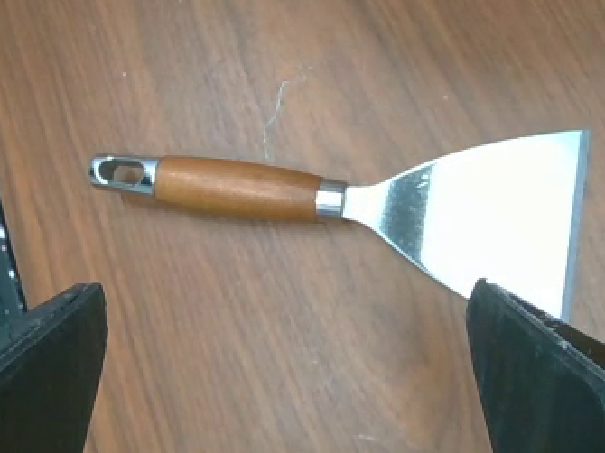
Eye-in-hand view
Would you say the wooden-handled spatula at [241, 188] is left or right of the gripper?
The wooden-handled spatula at [241, 188] lies to the gripper's left.
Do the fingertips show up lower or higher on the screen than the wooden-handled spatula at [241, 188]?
In the picture, the fingertips appear lower than the wooden-handled spatula at [241, 188].
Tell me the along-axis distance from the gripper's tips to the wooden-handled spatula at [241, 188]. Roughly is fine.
The forward offset of the wooden-handled spatula at [241, 188] from the gripper's fingertips along the gripper's pointing direction is 5 inches.
